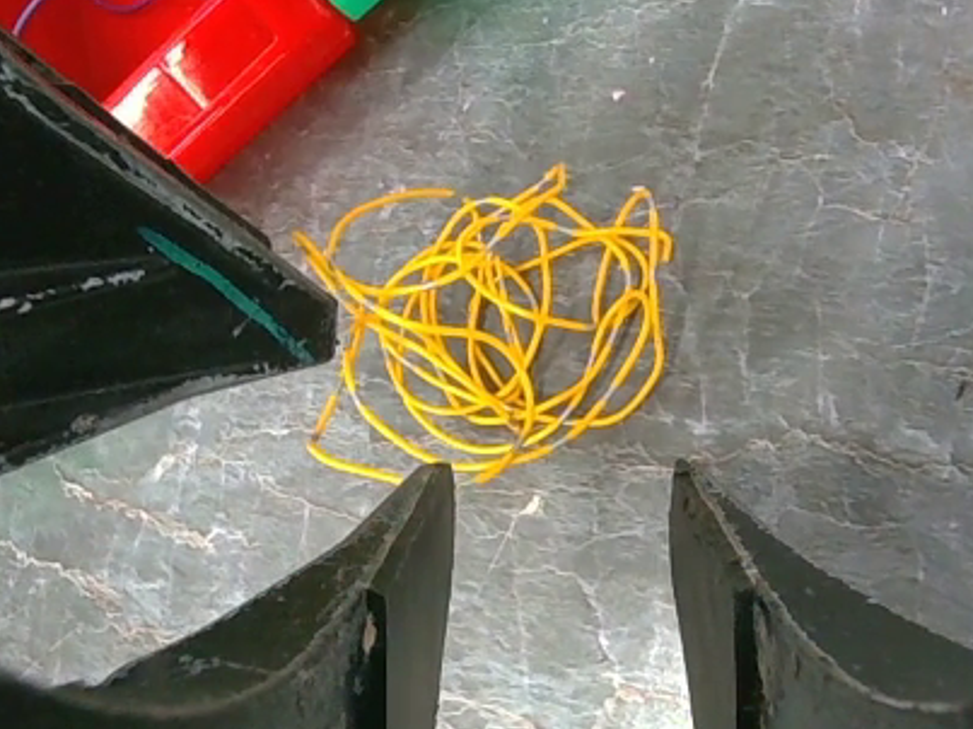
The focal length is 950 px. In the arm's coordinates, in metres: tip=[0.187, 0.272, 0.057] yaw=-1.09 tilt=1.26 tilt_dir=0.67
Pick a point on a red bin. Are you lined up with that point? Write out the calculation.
Red bin: pixel (199, 68)
Going straight down, the gripper lands at: (674, 532)
Gap right in the image ≈ -0.104 m
Gap up in the image ≈ 0.120 m
Image right, in the arm's axes = (cos(yaw), sin(yaw)) = (cos(-1.09), sin(-1.09)) = (0.462, -0.887)
Image up, in the arm's axes = (-sin(yaw), cos(yaw)) = (0.887, 0.462)
Move = gap right * image right + gap up * image up = -0.104 * (0.462, -0.887) + 0.120 * (0.887, 0.462) = (0.058, 0.148) m
New position = tip + move = (0.187, 0.272) + (0.058, 0.148) = (0.245, 0.420) m
Length of the move = sqrt(0.058^2 + 0.148^2) = 0.159 m
Lined up (within 0.02 m)? 0.159 >= 0.02, so no
